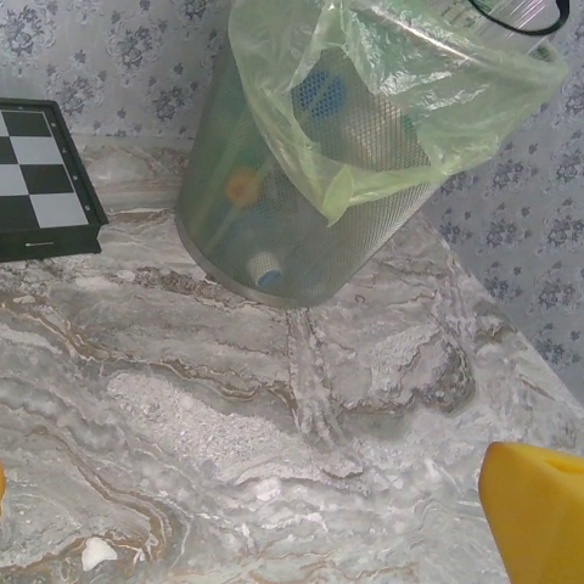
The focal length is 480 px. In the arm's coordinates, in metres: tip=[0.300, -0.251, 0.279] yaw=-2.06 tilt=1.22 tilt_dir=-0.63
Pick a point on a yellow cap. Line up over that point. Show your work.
Yellow cap: at (245, 185)
Spot straight below the gripper: below the picture
Error right in the picture ≈ 0.057 m
Error up in the picture ≈ 0.301 m
Picture right, in the arm's axes = (cos(yaw), sin(yaw)) = (cos(-2.06), sin(-2.06)) = (-0.470, -0.883)
Picture up, in the arm's axes = (-sin(yaw), cos(yaw)) = (0.883, -0.470)
Move = error right × picture right + error up × picture up = 0.057 × (-0.470, -0.883) + 0.301 × (0.883, -0.470) = (0.239, -0.192) m
New position = tip + move = (0.300, -0.251) + (0.239, -0.192) = (0.539, -0.443) m
Distance to move = √(0.239² + (-0.192)²) = 0.307 m
Lined up before the move (within 0.02 m)? 0.307 ≥ 0.02, so no
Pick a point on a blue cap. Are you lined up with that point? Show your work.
Blue cap: at (320, 91)
Spot straight below the gripper: below the picture
Error right in the picture ≈ 0.063 m
Error up in the picture ≈ 0.257 m
Picture right, in the arm's axes = (cos(yaw), sin(yaw)) = (cos(-2.06), sin(-2.06)) = (-0.470, -0.883)
Picture up, in the arm's axes = (-sin(yaw), cos(yaw)) = (0.883, -0.470)
Move = error right × picture right + error up × picture up = 0.063 × (-0.470, -0.883) + 0.257 × (0.883, -0.470) = (0.197, -0.176) m
New position = tip + move = (0.300, -0.251) + (0.197, -0.176) = (0.497, -0.427) m
Distance to move = √(0.197² + (-0.176)²) = 0.264 m
Lined up (within 0.02 m)? 0.264 ≥ 0.02, so no
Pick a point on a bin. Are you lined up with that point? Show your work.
Bin: at (239, 232)
Spot straight below the gripper: below the picture
Error right in the picture ≈ 0.070 m
Error up in the picture ≈ 0.297 m
Picture right, in the arm's axes = (cos(yaw), sin(yaw)) = (cos(-2.06), sin(-2.06)) = (-0.470, -0.883)
Picture up, in the arm's axes = (-sin(yaw), cos(yaw)) = (0.883, -0.470)
Move = error right × picture right + error up × picture up = 0.070 × (-0.470, -0.883) + 0.297 × (0.883, -0.470) = (0.229, -0.201) m
New position = tip + move = (0.300, -0.251) + (0.229, -0.201) = (0.529, -0.452) m
Distance to move = √(0.229² + (-0.201)²) = 0.305 m
Lined up (within 0.02 m)? 0.305 ≥ 0.02, so no
